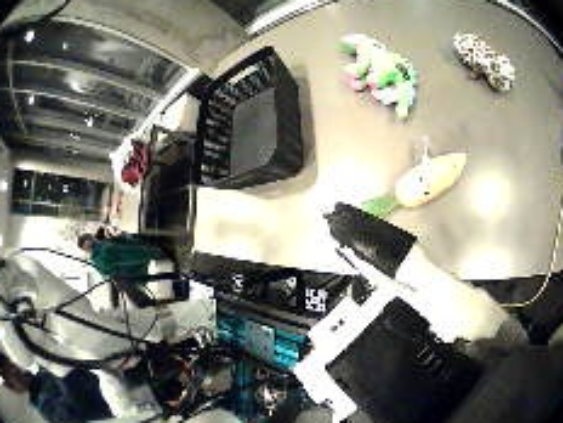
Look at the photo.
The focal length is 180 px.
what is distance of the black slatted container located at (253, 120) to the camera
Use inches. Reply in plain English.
That's 22.3 in.
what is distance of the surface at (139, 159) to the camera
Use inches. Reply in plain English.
That's 50.8 in.
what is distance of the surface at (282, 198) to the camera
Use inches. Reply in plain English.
That's 18.8 in.
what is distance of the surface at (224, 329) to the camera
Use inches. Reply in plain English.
That's 18.1 in.
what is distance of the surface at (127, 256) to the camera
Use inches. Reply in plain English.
That's 56.9 in.
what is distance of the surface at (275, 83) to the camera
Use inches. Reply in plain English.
That's 13.9 in.
